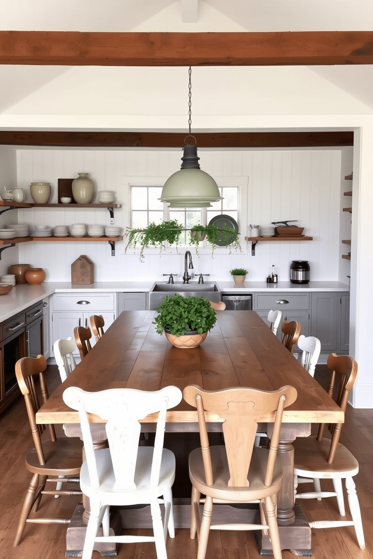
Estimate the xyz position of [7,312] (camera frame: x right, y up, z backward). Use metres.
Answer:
(-1.44, -0.26, -4.16)

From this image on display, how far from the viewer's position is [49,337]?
569 cm

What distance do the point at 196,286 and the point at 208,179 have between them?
2956 millimetres

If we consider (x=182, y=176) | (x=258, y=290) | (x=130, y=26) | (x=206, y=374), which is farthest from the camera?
(x=258, y=290)

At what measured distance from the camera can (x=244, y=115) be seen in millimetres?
4531

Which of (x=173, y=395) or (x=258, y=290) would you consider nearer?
(x=173, y=395)

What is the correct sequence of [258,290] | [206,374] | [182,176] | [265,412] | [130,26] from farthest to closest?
[258,290]
[130,26]
[182,176]
[206,374]
[265,412]

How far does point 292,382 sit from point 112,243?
4071 mm

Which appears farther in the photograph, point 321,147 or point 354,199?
point 321,147

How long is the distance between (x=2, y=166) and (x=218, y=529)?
15.1ft

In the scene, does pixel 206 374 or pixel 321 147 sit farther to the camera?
pixel 321 147

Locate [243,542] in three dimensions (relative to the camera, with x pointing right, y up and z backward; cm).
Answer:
(28, -131, -258)

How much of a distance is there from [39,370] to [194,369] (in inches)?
31.5

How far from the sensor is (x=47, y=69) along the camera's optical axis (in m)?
4.31

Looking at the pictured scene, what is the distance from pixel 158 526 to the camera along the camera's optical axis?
222cm

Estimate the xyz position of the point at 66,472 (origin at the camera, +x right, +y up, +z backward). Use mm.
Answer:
(-563, -904, -2430)

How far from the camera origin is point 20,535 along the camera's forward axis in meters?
2.55

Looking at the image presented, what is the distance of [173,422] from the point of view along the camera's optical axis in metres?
2.20

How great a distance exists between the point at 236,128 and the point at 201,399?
10.2 ft

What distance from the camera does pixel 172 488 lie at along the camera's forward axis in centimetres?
277

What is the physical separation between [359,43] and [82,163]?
3920 mm

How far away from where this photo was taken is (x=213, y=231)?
5.52m

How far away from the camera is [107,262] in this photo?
20.7ft
